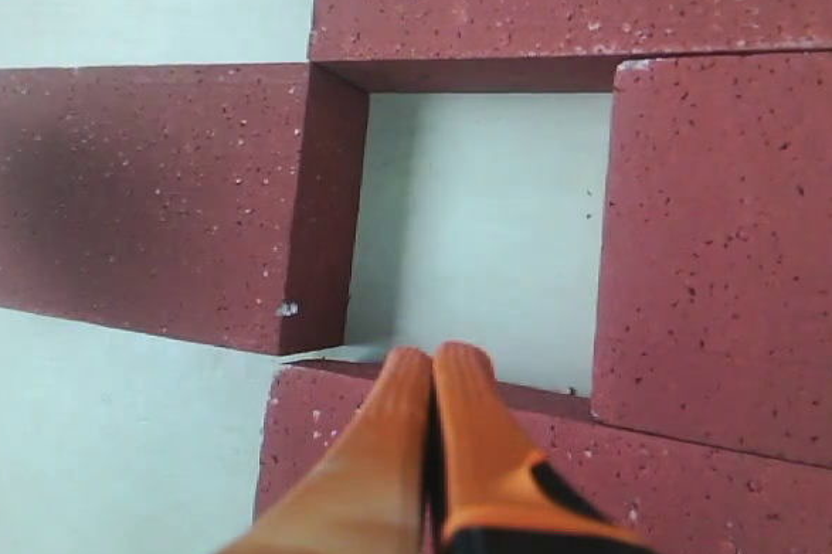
### How far to the left or right of where the gripper is pointing is the brick seen at <167, 200>, in millimetres?
left 116

### In the direction the gripper is pointing, how far off is the brick seen at <167, 200>, in millimetres? Just the number.
190

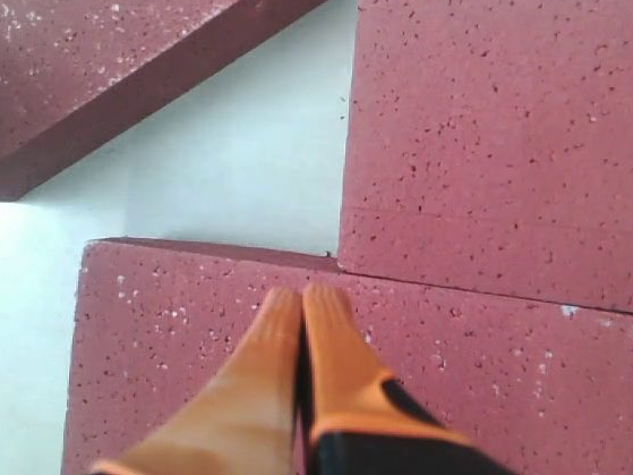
### How far to the left or right of where the gripper is pointing is the brick seen at <171, 20>, in millimetres?
left 59

### In the direction the gripper is pointing, how far off is the brick seen at <171, 20>, in millimetres? Just the number.
162

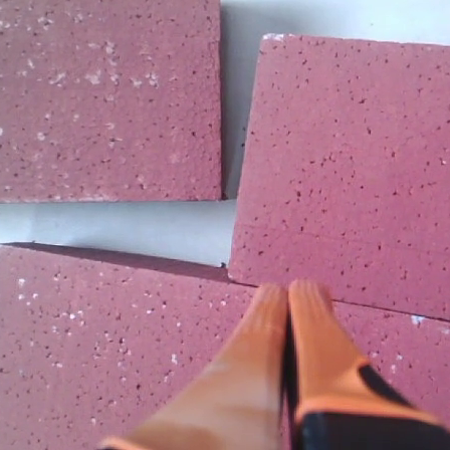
### How far to the left or right of where the gripper is pointing is the brick seen at <431, 181>, in millimetres?
right 62

### In the direction the gripper is pointing, how far off is the brick seen at <431, 181>, in millimetres? Just the number.
101

